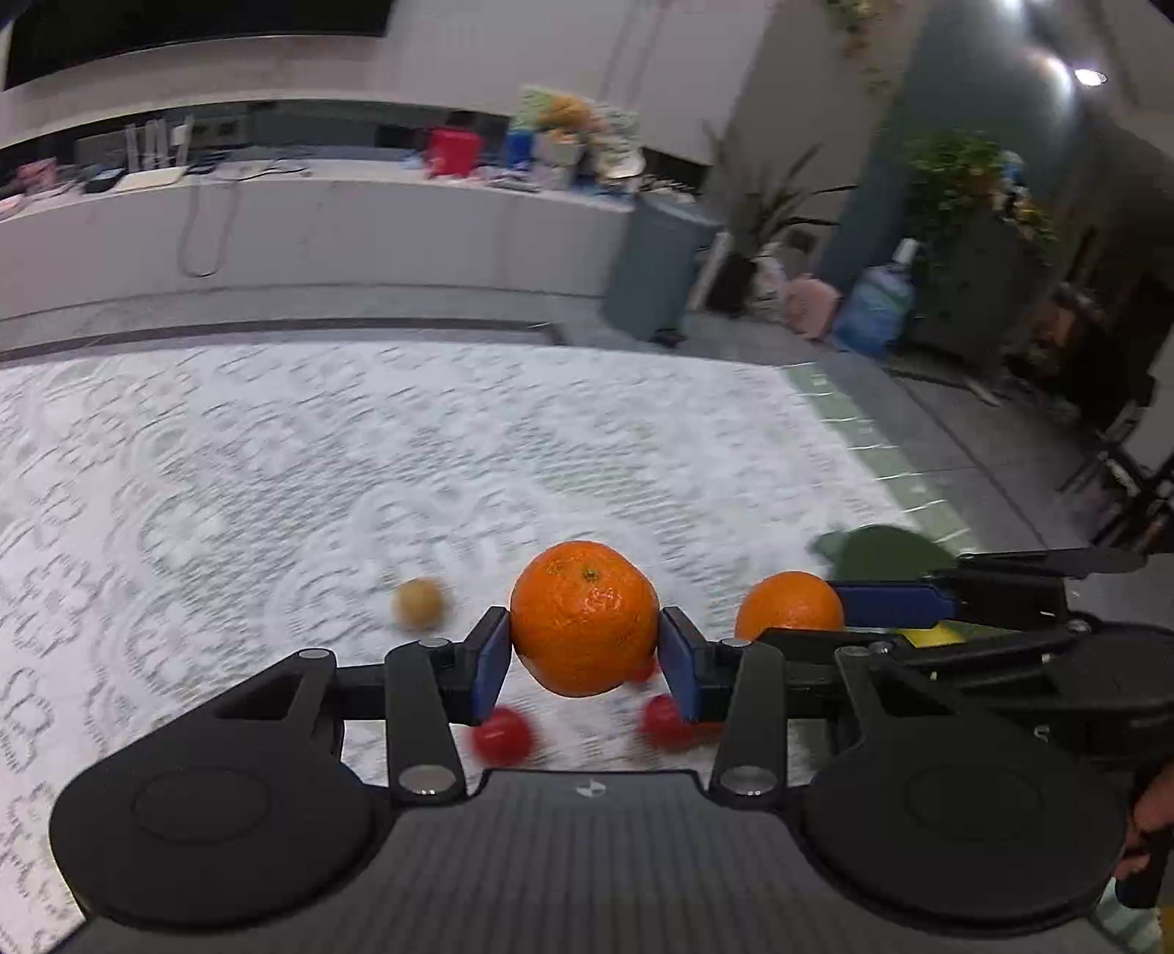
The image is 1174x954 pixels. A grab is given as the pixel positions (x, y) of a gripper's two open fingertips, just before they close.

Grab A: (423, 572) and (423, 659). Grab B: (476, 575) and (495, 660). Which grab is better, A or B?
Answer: A

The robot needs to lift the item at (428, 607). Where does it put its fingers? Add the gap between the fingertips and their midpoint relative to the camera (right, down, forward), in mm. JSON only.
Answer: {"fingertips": [[362, 594], [479, 627]], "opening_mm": 65, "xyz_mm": [-90, 64, 276]}

